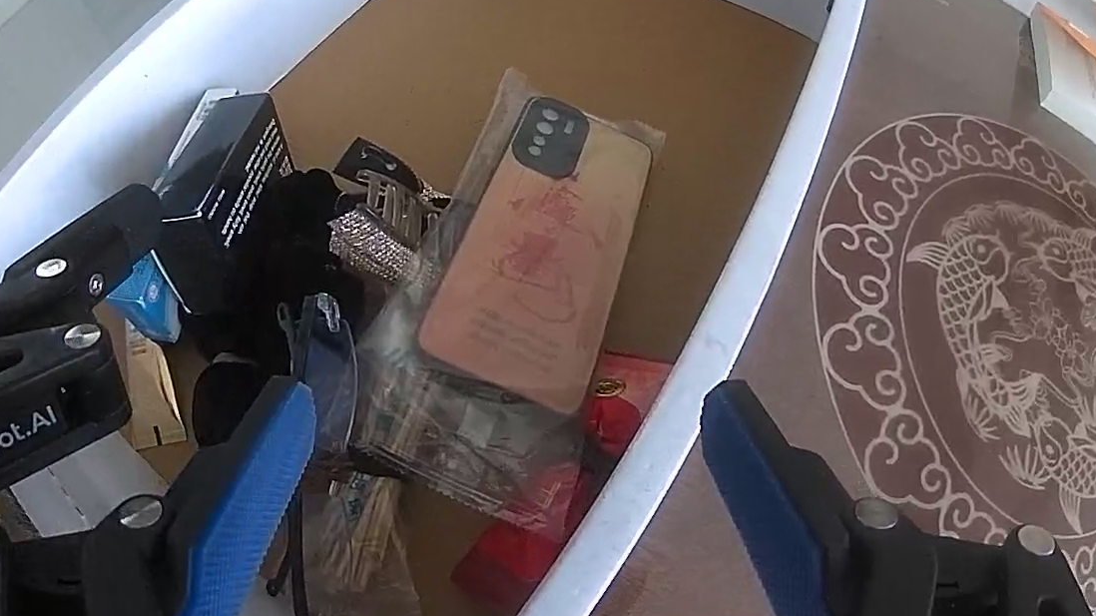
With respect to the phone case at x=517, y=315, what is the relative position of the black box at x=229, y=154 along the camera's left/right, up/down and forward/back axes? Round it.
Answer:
Left by 5 inches, up by 3 inches and back by 0 inches.
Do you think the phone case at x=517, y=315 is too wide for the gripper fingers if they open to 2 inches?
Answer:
Yes.
